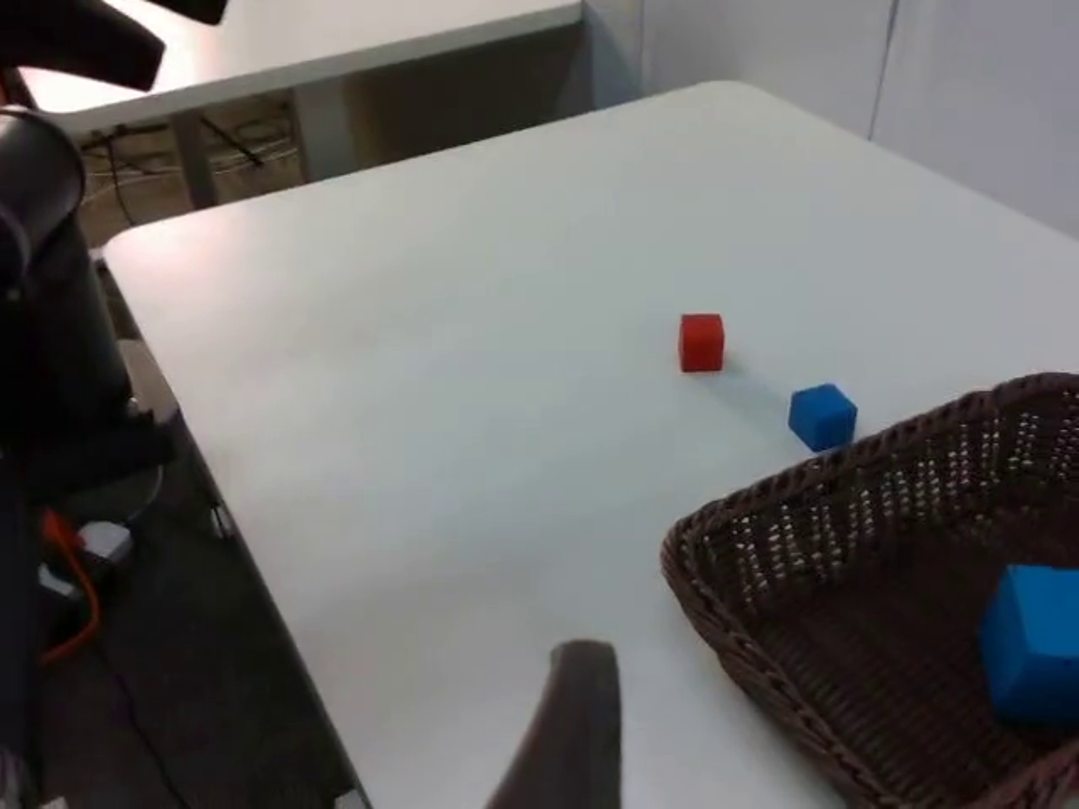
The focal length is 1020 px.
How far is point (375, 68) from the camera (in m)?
1.307
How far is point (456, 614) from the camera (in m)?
0.547
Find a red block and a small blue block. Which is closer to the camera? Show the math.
Red block: at (702, 337), depth ≈ 70.5 cm
Small blue block: at (821, 420), depth ≈ 63.2 cm
Comparison: 63.2 < 70.5
Closer to the camera: small blue block
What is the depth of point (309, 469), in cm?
64.5
